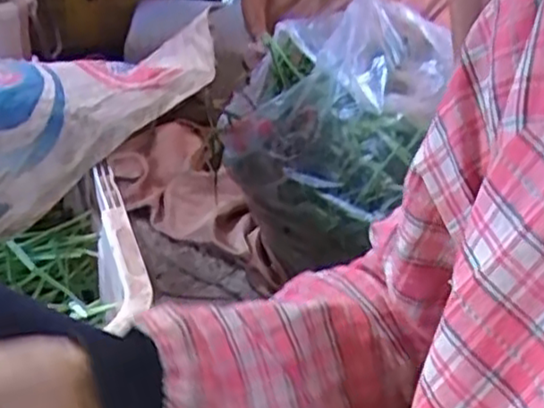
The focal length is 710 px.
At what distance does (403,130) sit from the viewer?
32.71 inches

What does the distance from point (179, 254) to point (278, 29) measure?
40.2 centimetres

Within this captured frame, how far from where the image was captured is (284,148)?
3.092 feet

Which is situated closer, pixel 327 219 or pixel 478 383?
pixel 478 383

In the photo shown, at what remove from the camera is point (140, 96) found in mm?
772

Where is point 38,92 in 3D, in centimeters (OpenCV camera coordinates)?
(-24.0, -11.4, 72.7)

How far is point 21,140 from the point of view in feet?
2.345

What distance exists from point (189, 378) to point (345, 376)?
0.100 meters

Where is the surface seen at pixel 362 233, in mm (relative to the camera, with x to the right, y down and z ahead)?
(111, 37, 866)

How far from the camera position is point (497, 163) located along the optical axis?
0.876ft

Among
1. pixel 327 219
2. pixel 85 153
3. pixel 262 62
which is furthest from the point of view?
pixel 262 62

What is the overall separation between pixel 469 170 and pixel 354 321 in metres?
0.115

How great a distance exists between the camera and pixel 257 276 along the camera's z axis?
3.633 ft

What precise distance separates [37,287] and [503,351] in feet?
1.947

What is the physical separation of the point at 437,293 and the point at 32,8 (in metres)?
1.063

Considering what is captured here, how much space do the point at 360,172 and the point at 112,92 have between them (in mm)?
304

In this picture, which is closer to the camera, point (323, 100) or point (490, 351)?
point (490, 351)

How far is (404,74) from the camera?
0.890 meters

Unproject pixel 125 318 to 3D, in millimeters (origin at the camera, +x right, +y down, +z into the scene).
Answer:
(-117, 92, 563)

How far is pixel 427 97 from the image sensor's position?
869mm

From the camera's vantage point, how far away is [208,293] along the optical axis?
1088 millimetres

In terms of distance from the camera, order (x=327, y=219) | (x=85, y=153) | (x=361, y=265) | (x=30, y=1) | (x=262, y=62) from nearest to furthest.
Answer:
1. (x=361, y=265)
2. (x=85, y=153)
3. (x=327, y=219)
4. (x=262, y=62)
5. (x=30, y=1)

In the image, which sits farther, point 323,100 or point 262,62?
point 262,62
